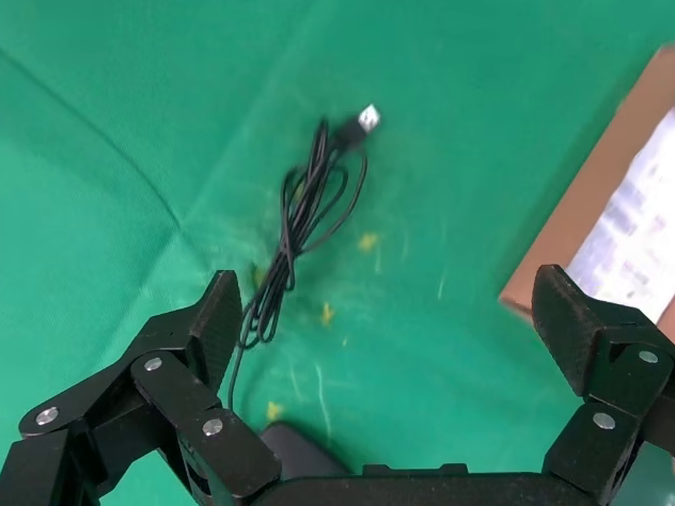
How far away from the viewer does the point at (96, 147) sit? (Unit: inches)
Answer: 10.3 in.
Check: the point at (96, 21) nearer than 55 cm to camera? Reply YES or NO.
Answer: YES
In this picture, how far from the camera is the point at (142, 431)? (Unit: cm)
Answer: Roughly 9.9 cm.
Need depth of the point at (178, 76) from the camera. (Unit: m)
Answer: Depth: 0.267 m.
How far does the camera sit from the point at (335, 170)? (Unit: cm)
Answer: Depth: 30.6 cm.
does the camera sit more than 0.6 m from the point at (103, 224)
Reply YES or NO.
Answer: NO
